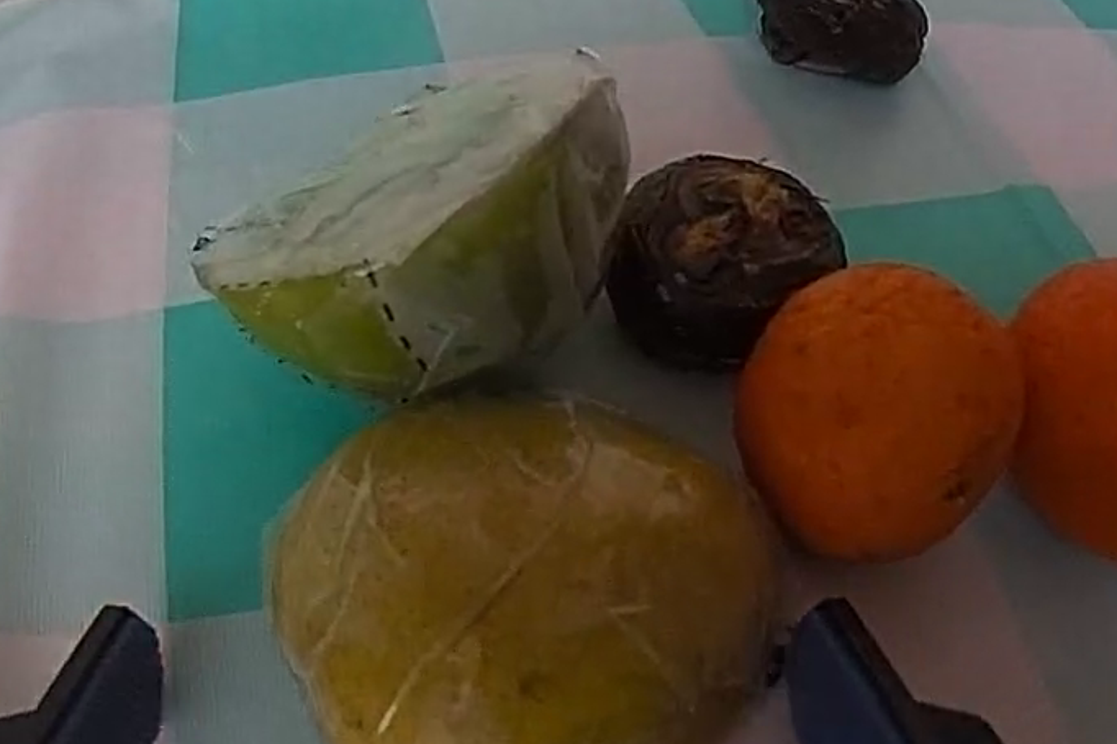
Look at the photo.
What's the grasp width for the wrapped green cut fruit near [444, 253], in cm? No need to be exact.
approx. 5 centimeters
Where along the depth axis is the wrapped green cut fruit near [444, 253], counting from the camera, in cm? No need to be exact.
approx. 11 centimeters
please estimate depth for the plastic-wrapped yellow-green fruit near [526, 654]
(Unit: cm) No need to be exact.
approx. 10 centimeters
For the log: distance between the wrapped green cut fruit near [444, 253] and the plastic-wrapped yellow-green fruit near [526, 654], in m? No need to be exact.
approx. 0.04 meters
